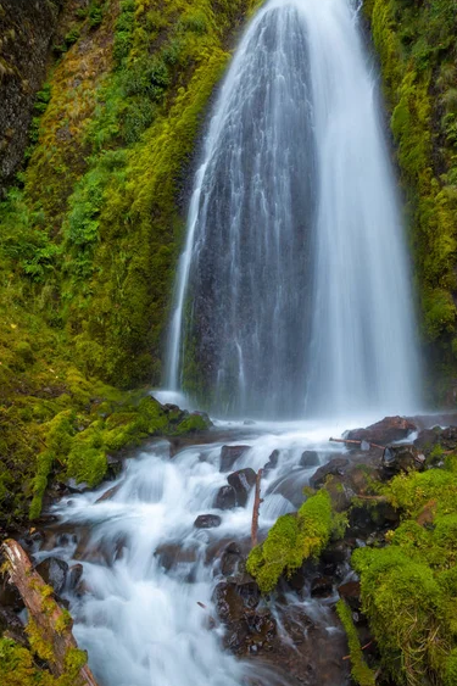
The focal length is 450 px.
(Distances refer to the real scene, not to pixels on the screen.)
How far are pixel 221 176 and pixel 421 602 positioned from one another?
36.3 feet

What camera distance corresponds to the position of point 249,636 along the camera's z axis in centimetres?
382

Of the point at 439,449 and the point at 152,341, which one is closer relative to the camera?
the point at 439,449

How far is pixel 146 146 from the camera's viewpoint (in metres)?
13.3

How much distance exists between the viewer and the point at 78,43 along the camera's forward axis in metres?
16.5

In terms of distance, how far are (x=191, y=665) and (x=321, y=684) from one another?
3.57 ft

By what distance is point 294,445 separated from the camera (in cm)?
719

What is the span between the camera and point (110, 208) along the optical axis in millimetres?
12173

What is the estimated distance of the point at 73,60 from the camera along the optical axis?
1587 cm

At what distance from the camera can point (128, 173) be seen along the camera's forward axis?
500 inches

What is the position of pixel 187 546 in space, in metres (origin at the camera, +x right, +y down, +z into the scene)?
(-0.46, 2.27, 4.95)

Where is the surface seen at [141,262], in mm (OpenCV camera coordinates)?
(-2188, -2033, 11312)

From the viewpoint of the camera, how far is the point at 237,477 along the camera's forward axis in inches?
230

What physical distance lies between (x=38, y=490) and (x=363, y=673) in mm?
4366

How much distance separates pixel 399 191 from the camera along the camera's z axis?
10.1 m

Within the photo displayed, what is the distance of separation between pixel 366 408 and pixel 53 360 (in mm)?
6980

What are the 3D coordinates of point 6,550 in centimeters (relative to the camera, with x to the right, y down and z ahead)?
(-198, 185, 397)

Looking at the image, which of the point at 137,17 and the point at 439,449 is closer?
the point at 439,449

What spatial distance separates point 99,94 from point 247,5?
984 cm

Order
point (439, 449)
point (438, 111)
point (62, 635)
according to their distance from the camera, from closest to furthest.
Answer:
point (62, 635), point (439, 449), point (438, 111)

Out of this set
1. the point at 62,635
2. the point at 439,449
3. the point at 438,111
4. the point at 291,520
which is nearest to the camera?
the point at 62,635

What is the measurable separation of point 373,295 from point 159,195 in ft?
20.2
